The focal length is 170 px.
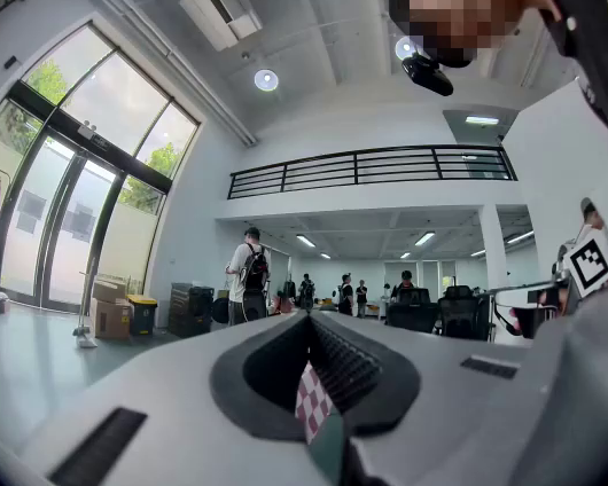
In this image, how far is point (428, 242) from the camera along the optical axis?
4.701 m

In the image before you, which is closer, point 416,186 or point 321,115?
point 416,186

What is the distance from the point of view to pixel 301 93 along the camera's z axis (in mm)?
3711

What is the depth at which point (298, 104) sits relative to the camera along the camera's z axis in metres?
3.862

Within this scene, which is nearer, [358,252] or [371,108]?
[371,108]

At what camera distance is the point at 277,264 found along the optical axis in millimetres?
6896

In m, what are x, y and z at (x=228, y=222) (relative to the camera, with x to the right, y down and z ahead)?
(-1.932, -0.495, 4.204)

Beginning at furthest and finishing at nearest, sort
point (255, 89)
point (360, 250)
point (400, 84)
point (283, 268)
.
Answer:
point (283, 268) → point (360, 250) → point (255, 89) → point (400, 84)

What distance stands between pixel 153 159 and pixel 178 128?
3.315 feet

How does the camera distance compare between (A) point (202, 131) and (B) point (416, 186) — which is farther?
(A) point (202, 131)

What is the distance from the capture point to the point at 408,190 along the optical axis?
2431mm

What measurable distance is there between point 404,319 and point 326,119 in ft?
14.027

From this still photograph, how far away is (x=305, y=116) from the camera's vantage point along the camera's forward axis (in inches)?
146.41

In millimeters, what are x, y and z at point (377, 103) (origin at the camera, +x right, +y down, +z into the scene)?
(1750, -3221, 3095)

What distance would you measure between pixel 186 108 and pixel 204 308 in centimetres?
434.0

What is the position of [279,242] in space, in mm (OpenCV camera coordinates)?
(-967, -15, 6724)

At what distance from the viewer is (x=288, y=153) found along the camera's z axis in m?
3.761

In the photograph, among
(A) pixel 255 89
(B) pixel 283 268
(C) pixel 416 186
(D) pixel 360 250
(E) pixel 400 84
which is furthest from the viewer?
(B) pixel 283 268

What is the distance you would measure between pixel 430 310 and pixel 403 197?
1.775m

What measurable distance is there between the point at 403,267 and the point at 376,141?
5372 millimetres

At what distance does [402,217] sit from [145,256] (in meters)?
5.208

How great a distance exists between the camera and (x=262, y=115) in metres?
4.284

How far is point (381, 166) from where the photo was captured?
2.871 meters
